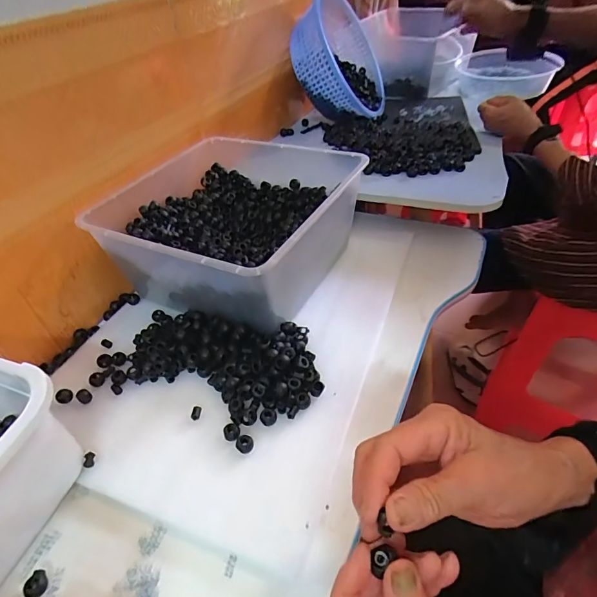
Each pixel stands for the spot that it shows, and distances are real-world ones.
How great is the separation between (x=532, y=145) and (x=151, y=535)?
833 mm

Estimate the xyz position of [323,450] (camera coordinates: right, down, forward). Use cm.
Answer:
(2.6, 15.4, 41.2)

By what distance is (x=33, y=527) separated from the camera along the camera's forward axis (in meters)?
0.37

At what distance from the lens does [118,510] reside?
0.39 m

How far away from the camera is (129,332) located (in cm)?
55.6

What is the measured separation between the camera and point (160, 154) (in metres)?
0.75

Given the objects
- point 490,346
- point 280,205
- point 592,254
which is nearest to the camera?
point 280,205

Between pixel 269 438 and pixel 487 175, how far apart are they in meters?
0.56

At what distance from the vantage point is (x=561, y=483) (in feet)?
0.82

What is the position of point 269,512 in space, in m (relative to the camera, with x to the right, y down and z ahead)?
(-0.026, 0.195, 0.370)

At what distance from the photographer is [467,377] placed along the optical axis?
1.21 metres

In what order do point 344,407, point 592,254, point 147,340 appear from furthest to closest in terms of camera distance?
point 592,254, point 147,340, point 344,407

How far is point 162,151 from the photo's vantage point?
744mm

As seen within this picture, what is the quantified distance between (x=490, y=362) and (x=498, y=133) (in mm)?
720

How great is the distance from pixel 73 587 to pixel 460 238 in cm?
65.9

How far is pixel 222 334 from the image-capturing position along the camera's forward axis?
50.1cm

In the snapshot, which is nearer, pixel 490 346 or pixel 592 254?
pixel 592 254

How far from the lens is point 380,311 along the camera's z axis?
0.55m

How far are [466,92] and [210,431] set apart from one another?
1016 millimetres

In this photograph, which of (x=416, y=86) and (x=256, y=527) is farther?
(x=416, y=86)

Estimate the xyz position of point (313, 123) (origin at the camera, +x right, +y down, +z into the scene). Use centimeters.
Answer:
(3.7, -42.7, 98.7)

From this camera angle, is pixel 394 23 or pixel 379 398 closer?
pixel 379 398

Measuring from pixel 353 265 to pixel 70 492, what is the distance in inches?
18.31
